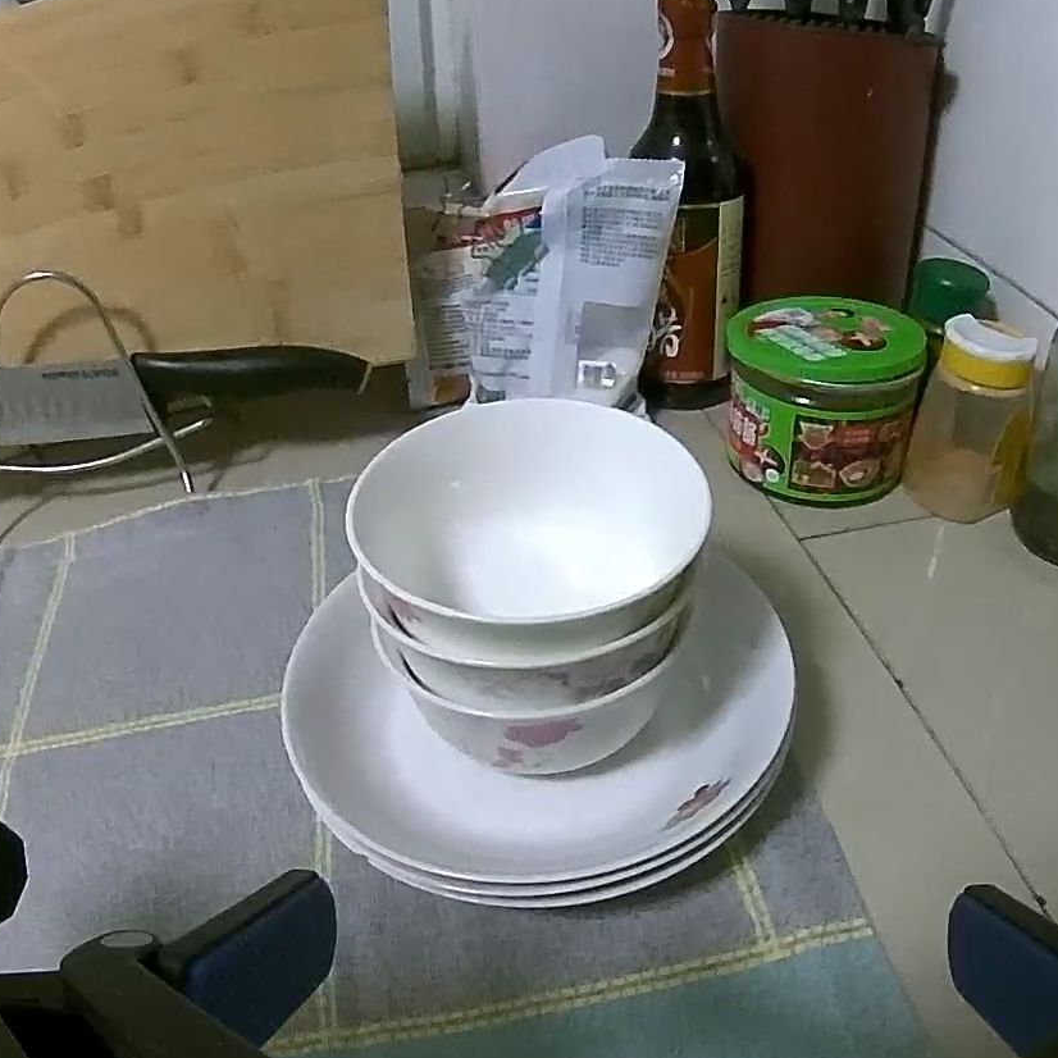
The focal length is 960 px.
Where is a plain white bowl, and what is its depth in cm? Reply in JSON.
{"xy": [518, 529], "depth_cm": 32.8}
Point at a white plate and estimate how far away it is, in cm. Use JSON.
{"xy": [390, 789], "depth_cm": 31.9}
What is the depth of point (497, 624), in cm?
25.1
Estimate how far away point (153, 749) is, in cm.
35.7
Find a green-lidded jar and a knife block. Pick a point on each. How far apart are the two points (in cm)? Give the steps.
Green-lidded jar: pixel (822, 366), depth ≈ 42.9 cm
Knife block: pixel (822, 101), depth ≈ 44.1 cm
Difference in the image plane ≈ 16.2 cm
Depth difference = 44.1 - 42.9 = 1.2 cm
Straight-line distance = √(difference in the image plane² + depth difference²) = √(16.2² + 1.2²) = 16.2 cm
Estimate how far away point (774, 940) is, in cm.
30.4
